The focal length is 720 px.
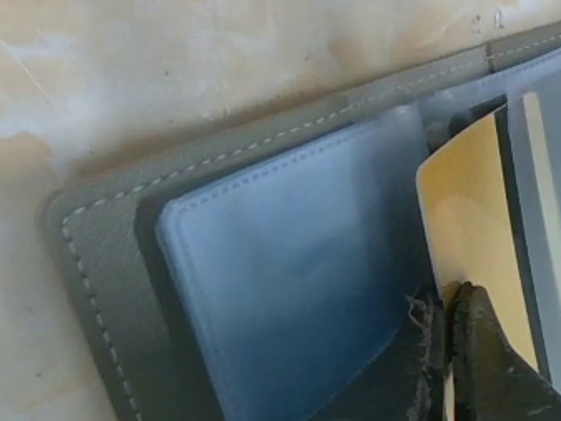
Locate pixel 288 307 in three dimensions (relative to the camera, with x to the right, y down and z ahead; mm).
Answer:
(2, 19, 143)

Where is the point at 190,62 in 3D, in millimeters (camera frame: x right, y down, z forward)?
(-15, -26, 132)

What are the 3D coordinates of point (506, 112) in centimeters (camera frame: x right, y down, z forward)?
(5.2, -2.3, 15.9)

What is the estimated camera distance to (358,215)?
14.8 centimetres

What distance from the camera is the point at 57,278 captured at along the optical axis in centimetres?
12.7

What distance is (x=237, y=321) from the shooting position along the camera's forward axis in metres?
0.14

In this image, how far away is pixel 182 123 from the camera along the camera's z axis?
133 millimetres

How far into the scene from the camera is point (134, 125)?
0.425 feet

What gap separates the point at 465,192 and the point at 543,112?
0.04 m

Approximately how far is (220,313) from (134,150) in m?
0.03

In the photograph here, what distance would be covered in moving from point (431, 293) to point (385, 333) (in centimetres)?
1.4

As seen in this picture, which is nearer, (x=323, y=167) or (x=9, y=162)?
(x=9, y=162)

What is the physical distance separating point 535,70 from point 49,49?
10.3 centimetres

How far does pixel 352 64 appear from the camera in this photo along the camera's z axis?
14.6 cm

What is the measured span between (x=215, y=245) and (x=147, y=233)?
0.038 feet

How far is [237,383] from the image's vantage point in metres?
0.14

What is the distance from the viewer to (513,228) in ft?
0.53

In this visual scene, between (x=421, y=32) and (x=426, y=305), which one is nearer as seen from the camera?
(x=426, y=305)

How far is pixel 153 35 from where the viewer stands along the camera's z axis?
5.09 inches
